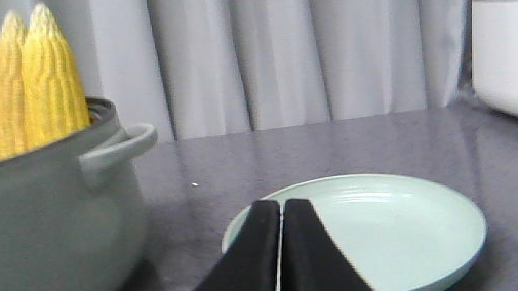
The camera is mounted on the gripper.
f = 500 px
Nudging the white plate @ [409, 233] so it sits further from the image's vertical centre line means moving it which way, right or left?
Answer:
right
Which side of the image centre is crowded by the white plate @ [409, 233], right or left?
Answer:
right
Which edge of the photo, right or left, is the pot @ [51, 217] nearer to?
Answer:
left
